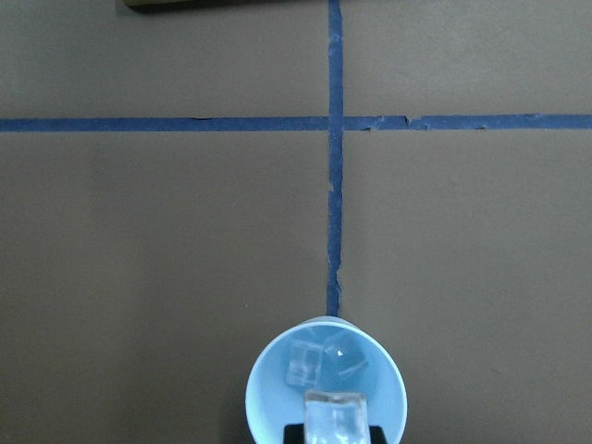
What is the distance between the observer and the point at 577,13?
0.943ft

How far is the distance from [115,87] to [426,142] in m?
0.23

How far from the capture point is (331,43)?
0.981 feet

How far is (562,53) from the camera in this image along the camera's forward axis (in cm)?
28.7

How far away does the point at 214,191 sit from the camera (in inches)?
11.78

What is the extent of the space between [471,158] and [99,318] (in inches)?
10.98

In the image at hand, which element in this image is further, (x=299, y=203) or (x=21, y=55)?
(x=21, y=55)

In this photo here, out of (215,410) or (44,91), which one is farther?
(44,91)

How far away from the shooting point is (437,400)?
280 millimetres

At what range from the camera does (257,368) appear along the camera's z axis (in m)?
0.21

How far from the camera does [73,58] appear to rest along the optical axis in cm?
31.3

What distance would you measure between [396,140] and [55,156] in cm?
24.3

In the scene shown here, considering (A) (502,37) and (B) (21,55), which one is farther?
(B) (21,55)

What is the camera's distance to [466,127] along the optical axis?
28.9cm

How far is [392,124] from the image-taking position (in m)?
0.29

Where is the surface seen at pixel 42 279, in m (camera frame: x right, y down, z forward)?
(-0.182, 0.042, 0.305)

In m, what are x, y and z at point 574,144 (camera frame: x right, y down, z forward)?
(0.184, -0.050, 0.283)

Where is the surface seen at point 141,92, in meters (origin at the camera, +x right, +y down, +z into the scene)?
(-0.112, -0.092, 0.308)

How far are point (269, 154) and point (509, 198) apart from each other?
0.537ft

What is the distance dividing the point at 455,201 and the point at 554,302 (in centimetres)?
9.1

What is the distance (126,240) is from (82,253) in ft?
0.11
